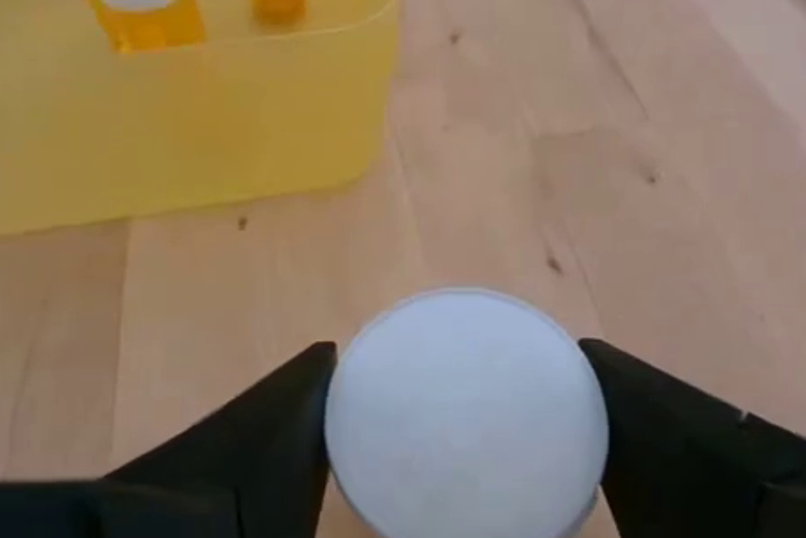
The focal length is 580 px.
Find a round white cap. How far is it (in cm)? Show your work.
Pixel: (469, 428)
Edges: (326, 428), (606, 428)
Size in pixels = 606 - 326 = 280 px
Actual size ≈ 4.3 cm
Depth = focal length * actual size / size in pixels = 580 * 4.3 / 280 = 8.9 cm
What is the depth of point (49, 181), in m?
0.167
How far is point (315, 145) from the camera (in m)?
0.174
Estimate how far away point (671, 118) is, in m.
0.212
